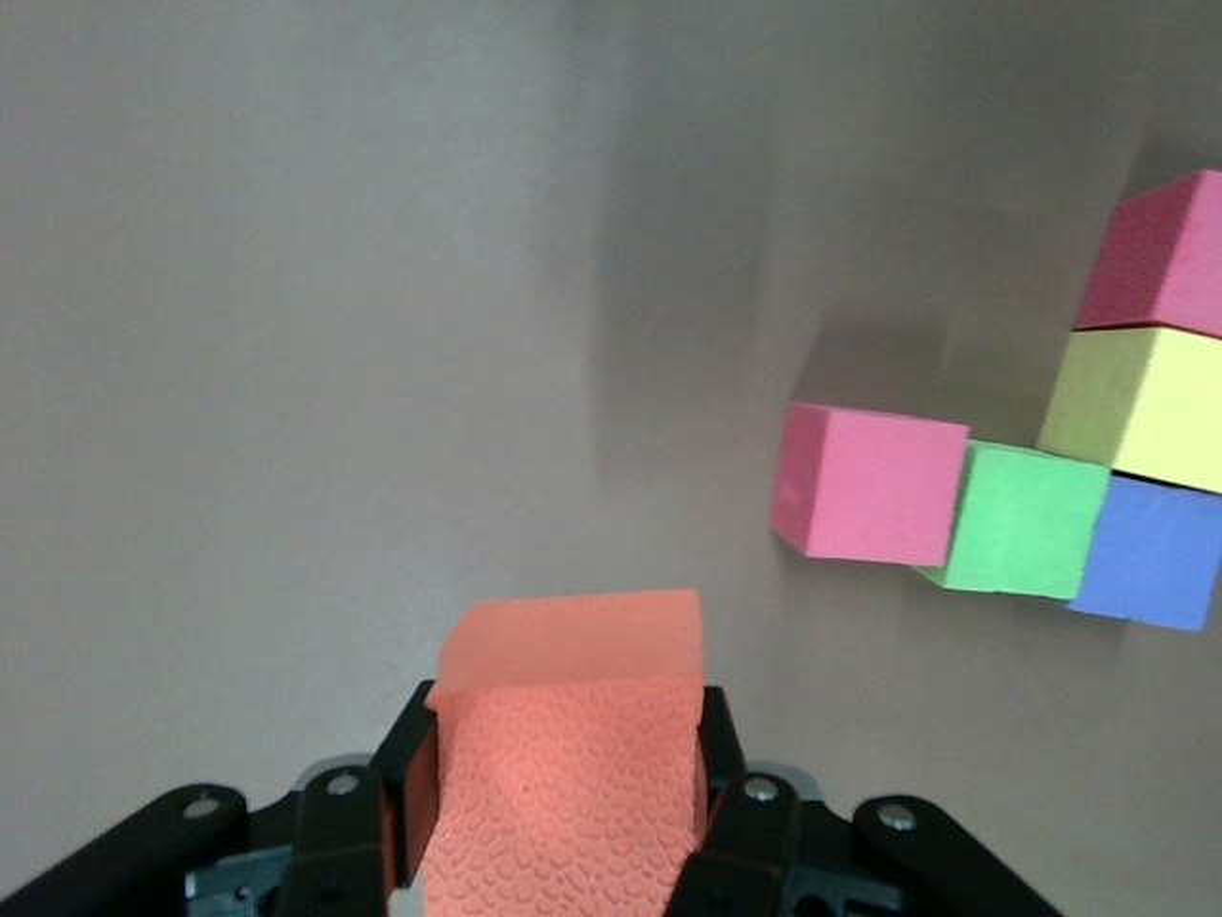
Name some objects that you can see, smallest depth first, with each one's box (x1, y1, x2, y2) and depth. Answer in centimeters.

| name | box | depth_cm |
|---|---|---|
| yellow cube | [1039, 329, 1222, 493] | 29.9 |
| pink cube | [771, 403, 968, 565] | 29.9 |
| pink cube | [1075, 170, 1222, 338] | 30.4 |
| green cube | [916, 441, 1109, 598] | 30.5 |
| blue cube | [1069, 476, 1222, 630] | 30.9 |

